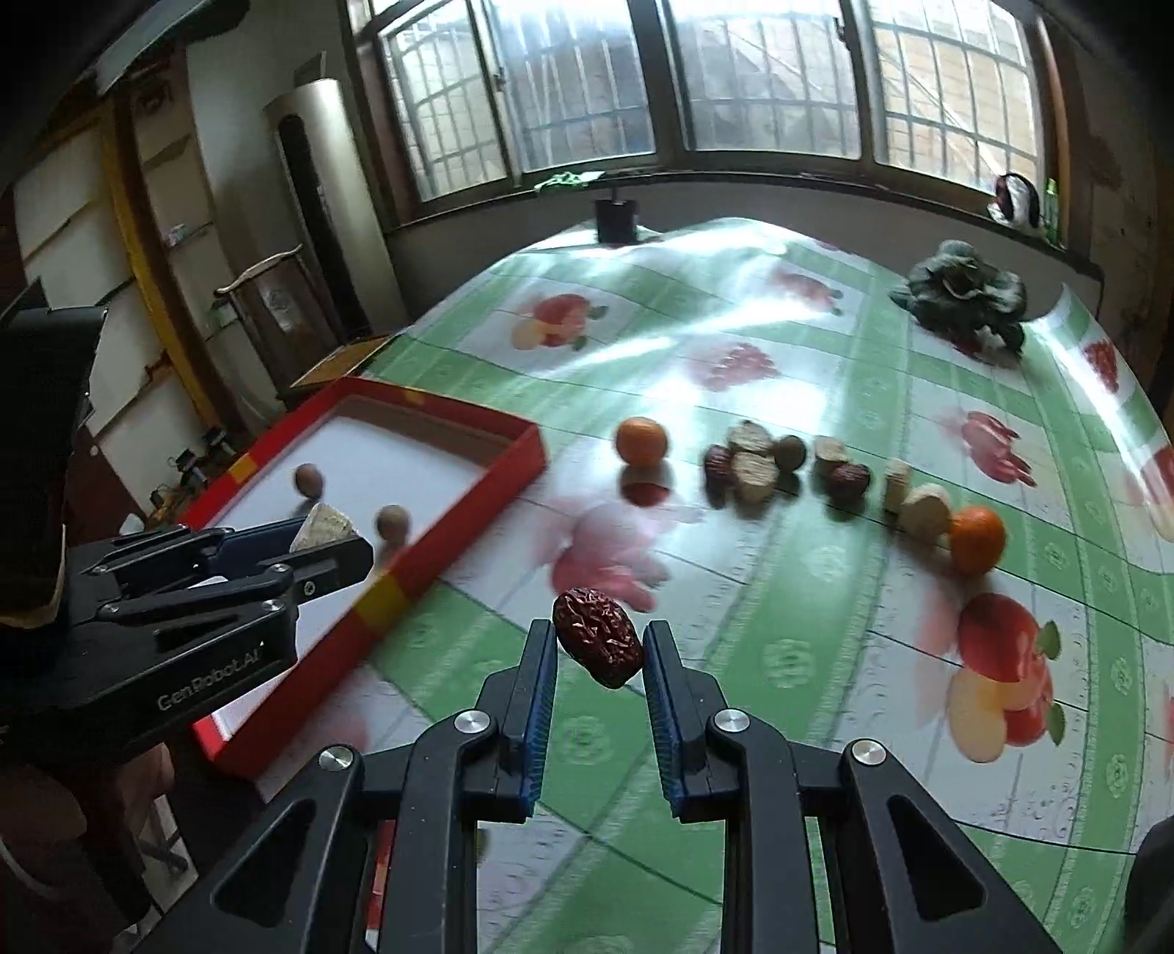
<question>The red date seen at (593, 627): which way does the orange seen at (976, 528) have to move to get there, right or left?
Options: right | left</question>
<answer>left</answer>
<question>Is the width of the red date shorter than 2 inches?
Options: Yes | No</question>
<answer>Yes</answer>
